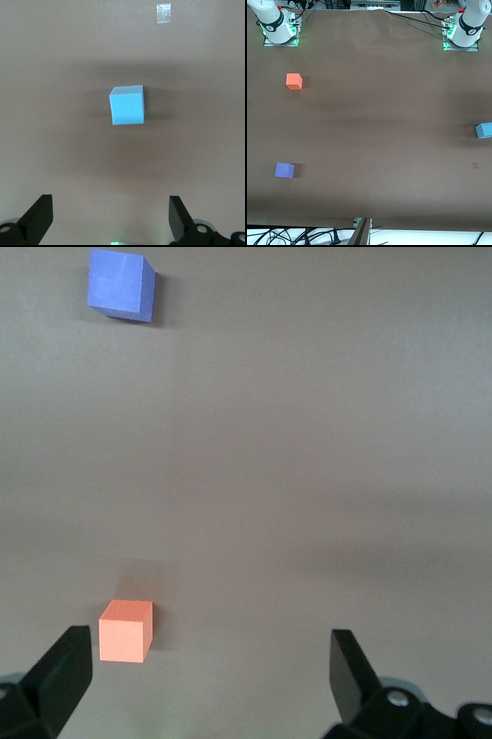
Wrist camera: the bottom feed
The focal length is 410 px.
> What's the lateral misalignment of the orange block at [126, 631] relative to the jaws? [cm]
Left 14.1 centimetres.
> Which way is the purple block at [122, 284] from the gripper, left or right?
Left.
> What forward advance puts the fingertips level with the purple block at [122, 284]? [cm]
~32.2 centimetres.
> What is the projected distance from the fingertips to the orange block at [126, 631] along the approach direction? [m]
~0.367 metres.
